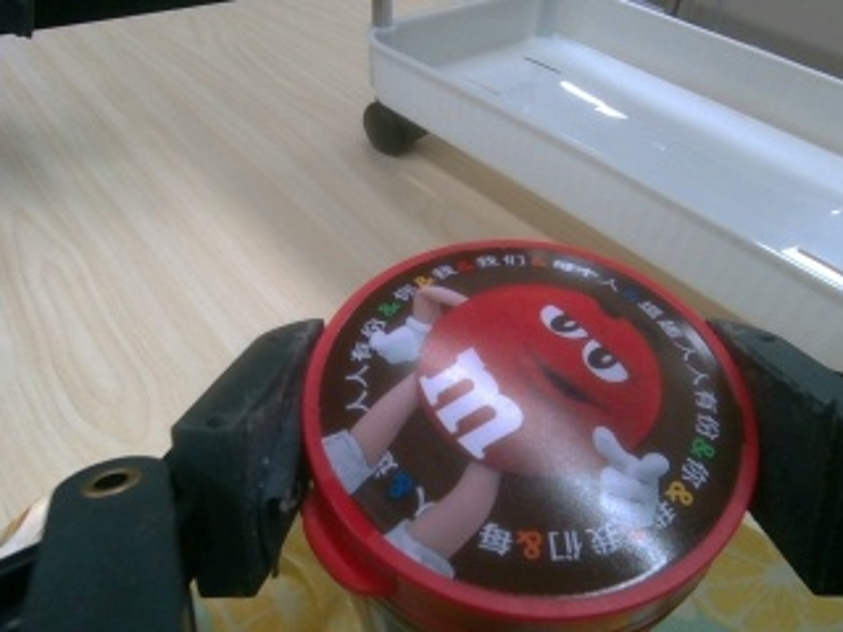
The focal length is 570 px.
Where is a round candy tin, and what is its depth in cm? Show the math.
Location: (533, 427)
Edges: (306, 435), (754, 435)
Apparent size = 754 - 306 = 448 px
Physical size: about 6.2 cm
Depth = focal length * physical size / apparent size = 570 * 6.2 / 448 = 7.9 cm
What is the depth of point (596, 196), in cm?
26.3
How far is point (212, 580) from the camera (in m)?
0.069
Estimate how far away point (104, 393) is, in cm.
23.3
